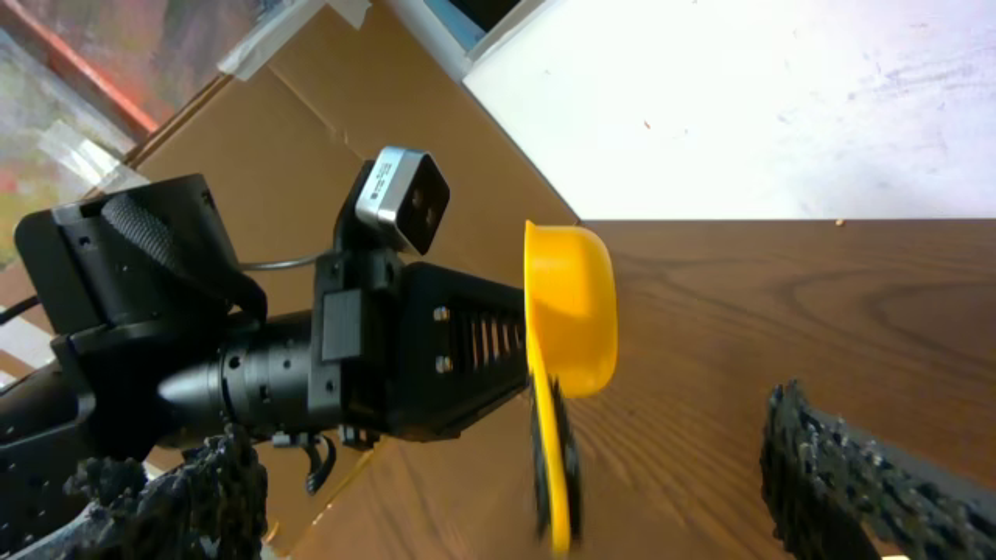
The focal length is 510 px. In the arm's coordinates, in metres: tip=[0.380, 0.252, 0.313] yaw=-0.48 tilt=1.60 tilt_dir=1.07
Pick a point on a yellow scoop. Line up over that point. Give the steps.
Yellow scoop: at (571, 321)
Going straight down, the gripper lands: below the picture
Error right in the picture: about 0.016 m
Error up in the picture: about 0.062 m
Picture right, in the arm's axes = (cos(yaw), sin(yaw)) = (cos(-0.48), sin(-0.48)) = (0.887, -0.462)
Picture up, in the arm's axes = (-sin(yaw), cos(yaw)) = (0.462, 0.887)
Move = error right * picture right + error up * picture up = 0.016 * (0.887, -0.462) + 0.062 * (0.462, 0.887) = (0.043, 0.048) m
Goal = tip + move = (0.380, 0.252) + (0.043, 0.048) = (0.423, 0.300) m
Length of the move = sqrt(0.043^2 + 0.048^2) = 0.064 m
Lined up before the move (within 0.02 m)? 0.064 >= 0.02, so no
